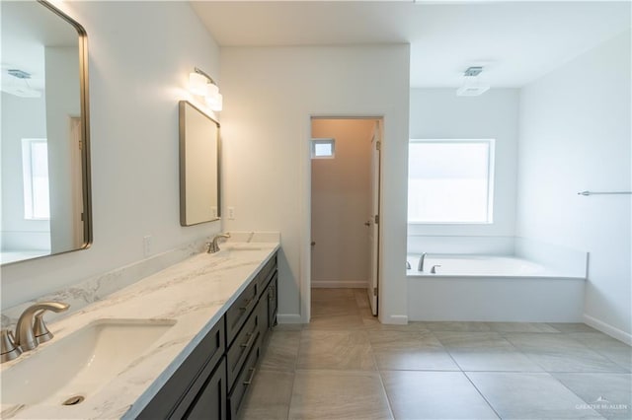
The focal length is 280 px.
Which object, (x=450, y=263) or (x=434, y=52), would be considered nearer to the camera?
(x=434, y=52)

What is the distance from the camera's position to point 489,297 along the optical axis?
9.37 ft

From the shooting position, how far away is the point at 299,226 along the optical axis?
2766mm

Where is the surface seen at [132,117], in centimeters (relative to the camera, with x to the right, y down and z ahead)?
(-97, -49, 148)

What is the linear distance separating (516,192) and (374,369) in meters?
3.21

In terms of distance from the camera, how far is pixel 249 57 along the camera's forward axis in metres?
2.69

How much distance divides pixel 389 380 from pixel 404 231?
1.29 m

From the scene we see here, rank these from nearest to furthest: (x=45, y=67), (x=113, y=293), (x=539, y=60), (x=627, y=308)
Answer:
(x=45, y=67) < (x=113, y=293) < (x=627, y=308) < (x=539, y=60)

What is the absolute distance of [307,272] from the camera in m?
2.80

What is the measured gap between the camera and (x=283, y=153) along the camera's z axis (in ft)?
8.94

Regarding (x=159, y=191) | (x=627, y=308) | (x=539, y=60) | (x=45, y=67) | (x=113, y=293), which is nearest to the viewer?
(x=45, y=67)

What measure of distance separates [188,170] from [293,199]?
1.03m

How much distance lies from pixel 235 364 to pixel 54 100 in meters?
1.37

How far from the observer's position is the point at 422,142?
392 centimetres

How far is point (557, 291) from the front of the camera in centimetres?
284

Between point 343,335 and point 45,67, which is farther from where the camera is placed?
point 343,335

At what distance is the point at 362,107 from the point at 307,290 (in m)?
1.87

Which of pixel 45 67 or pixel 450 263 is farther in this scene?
pixel 450 263

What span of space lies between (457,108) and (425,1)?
2098mm

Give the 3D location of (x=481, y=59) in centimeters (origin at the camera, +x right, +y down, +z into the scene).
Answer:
(175, -159, 295)

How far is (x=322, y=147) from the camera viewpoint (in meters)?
3.93

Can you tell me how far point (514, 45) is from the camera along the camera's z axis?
267 centimetres

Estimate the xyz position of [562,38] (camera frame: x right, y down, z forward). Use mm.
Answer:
(2254, -1567, 2555)
